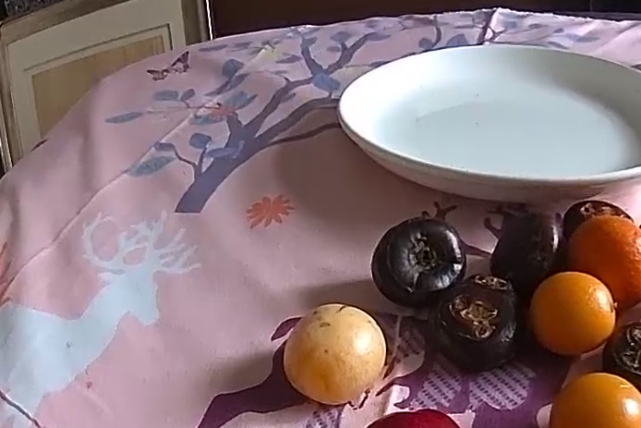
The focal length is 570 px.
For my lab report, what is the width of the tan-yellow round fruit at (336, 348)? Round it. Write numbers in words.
four centimetres
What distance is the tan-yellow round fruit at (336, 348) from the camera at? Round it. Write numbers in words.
twenty-two centimetres
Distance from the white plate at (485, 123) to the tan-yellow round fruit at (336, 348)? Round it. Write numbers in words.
twenty-six centimetres
